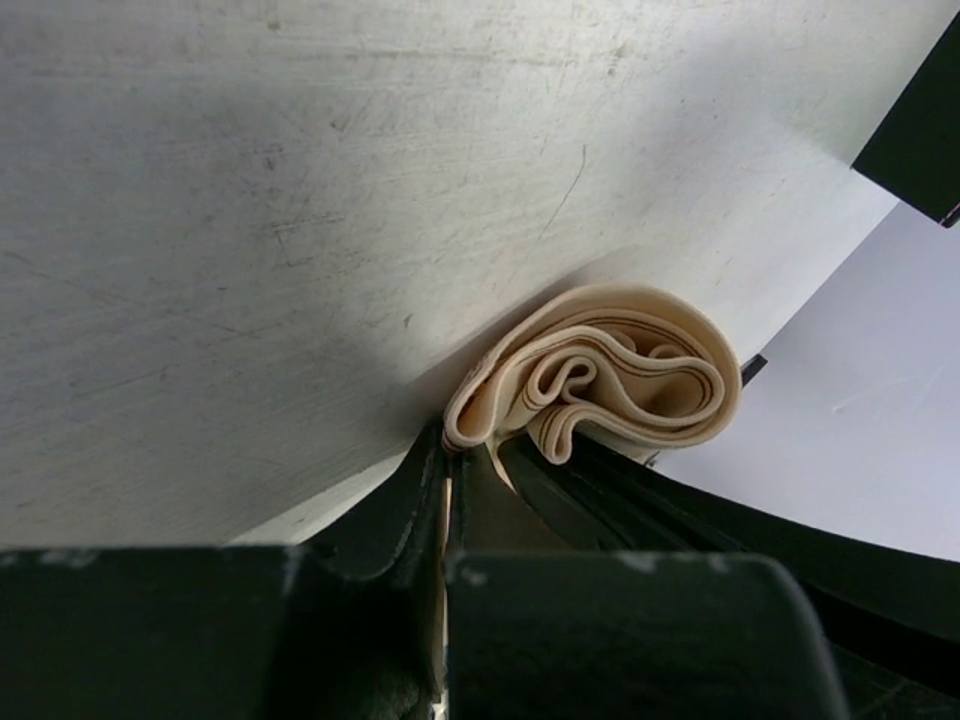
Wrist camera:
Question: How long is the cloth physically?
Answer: about 2.6 in

